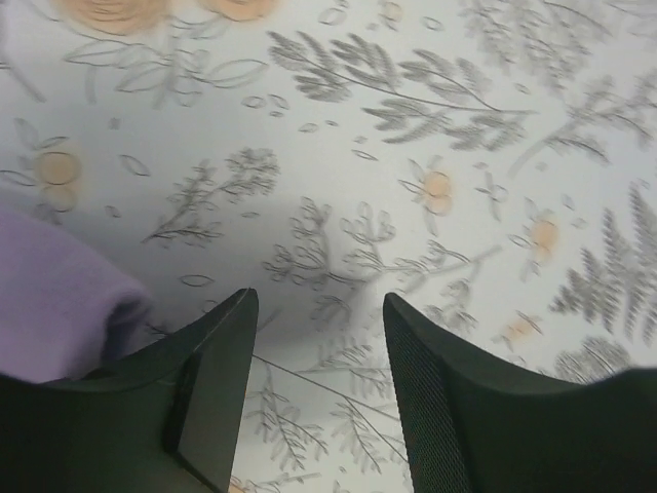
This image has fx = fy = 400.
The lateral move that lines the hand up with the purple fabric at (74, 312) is 7.6 cm to the left.
